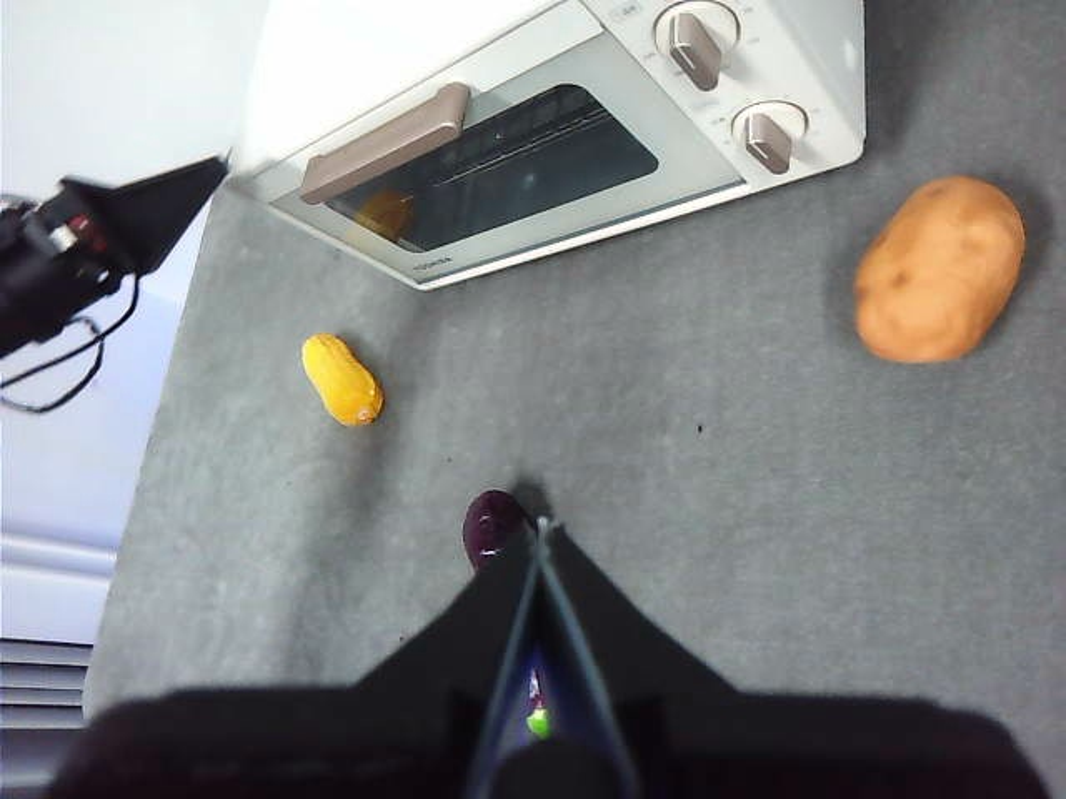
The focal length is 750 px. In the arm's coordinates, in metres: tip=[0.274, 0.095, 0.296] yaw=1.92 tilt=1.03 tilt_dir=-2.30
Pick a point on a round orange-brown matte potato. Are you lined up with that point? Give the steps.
Round orange-brown matte potato: at (938, 273)
Where the gripper would land if it went straight down: (940, 700)
Error right in the picture ≈ 0.051 m
Error up in the picture ≈ 0.168 m
Picture right, in the arm's axes = (cos(yaw), sin(yaw)) = (cos(1.92), sin(1.92)) = (-0.342, 0.940)
Picture up, in the arm's axes = (-sin(yaw), cos(yaw)) = (-0.940, -0.342)
Move = error right · picture right + error up · picture up = 0.051 · (-0.342, 0.940) + 0.168 · (-0.940, -0.342) = (-0.175, -0.010) m
Goal = tip + move = (0.274, 0.095) + (-0.175, -0.010) = (0.099, 0.085) m
Distance to move = √((-0.175)² + (-0.010)²) = 0.175 m
Lined up (within 0.02 m)? 0.175 ≥ 0.02, so no
